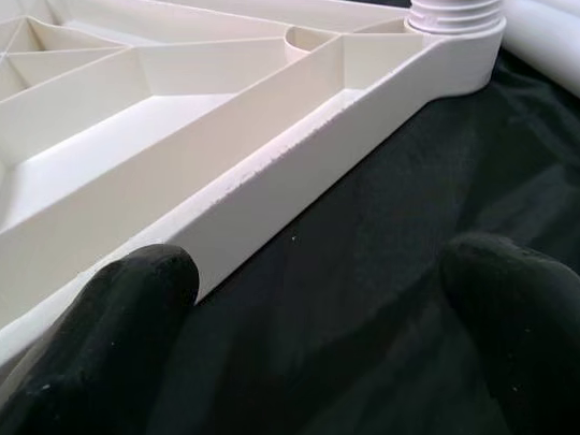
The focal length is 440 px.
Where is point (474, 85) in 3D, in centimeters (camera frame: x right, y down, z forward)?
(9.6, -6.9, 22.5)

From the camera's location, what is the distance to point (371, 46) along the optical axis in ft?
0.704

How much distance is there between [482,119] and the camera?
0.713ft

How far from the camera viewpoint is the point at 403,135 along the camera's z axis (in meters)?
0.213

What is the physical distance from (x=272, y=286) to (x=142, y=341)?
85 mm

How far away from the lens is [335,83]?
0.731 ft

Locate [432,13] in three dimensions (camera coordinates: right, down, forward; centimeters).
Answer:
(6.6, -9.5, 20.1)

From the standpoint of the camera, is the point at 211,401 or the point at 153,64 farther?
the point at 153,64

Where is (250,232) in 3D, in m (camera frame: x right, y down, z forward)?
(-0.014, 0.005, 0.153)

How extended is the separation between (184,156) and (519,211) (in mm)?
131

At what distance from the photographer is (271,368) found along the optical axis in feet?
0.420

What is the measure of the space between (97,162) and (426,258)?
162 millimetres

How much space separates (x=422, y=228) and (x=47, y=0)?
403 millimetres

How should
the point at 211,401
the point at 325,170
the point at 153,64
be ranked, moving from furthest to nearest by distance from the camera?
the point at 153,64 → the point at 325,170 → the point at 211,401

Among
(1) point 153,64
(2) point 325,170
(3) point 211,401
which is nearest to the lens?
(3) point 211,401

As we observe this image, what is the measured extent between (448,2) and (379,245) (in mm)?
120

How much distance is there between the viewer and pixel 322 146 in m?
0.166

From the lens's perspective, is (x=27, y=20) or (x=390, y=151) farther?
(x=27, y=20)

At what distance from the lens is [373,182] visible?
7.39 inches

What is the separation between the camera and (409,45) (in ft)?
0.677

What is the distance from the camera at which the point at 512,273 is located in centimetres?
7.7

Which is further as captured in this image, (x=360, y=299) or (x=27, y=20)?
(x=27, y=20)

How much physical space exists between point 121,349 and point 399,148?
170 mm
